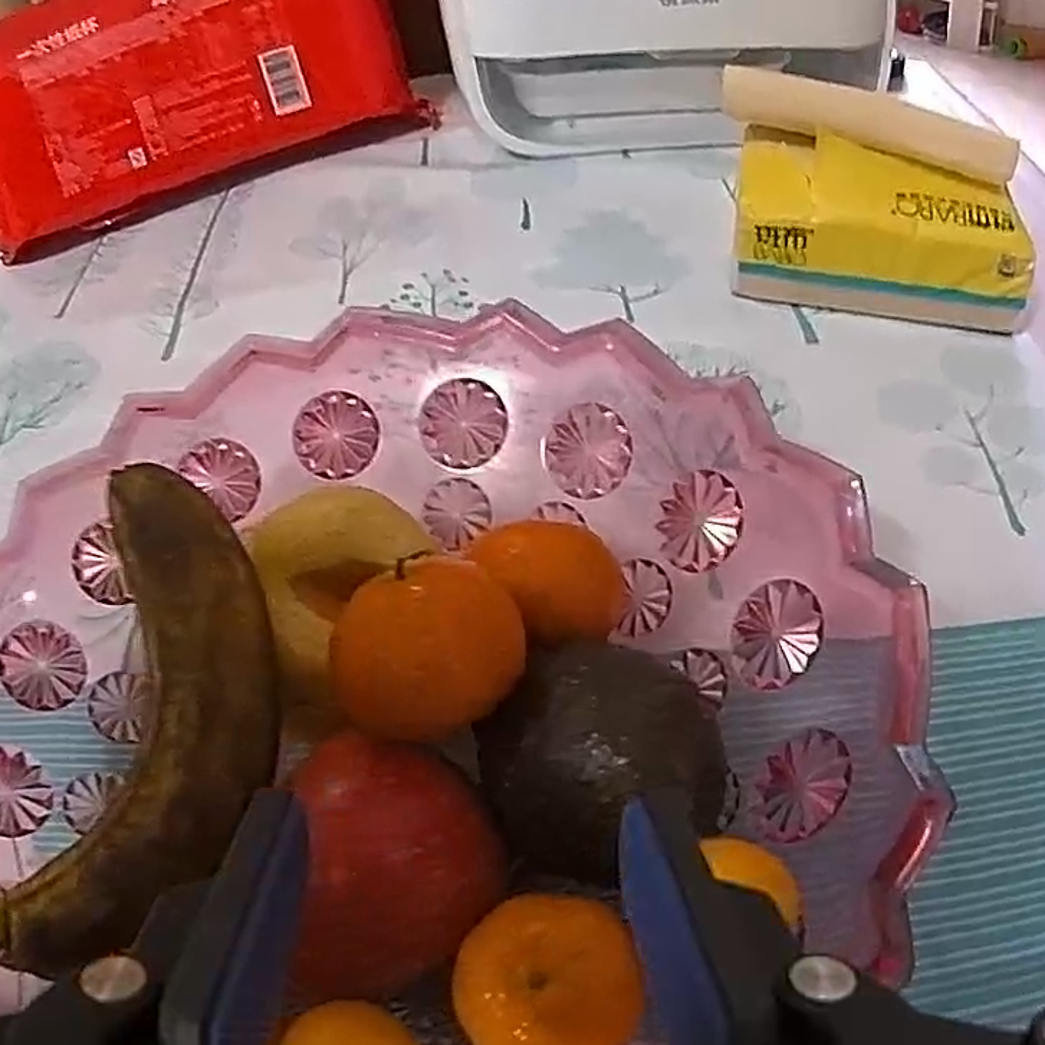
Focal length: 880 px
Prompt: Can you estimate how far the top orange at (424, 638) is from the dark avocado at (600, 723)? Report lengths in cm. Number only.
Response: 4.2

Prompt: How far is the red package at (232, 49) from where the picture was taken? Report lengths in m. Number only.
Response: 0.442

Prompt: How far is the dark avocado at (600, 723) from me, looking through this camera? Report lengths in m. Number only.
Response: 0.187

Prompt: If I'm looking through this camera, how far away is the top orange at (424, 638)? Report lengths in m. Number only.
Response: 0.186

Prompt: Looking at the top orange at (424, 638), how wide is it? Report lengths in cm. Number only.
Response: 4.4

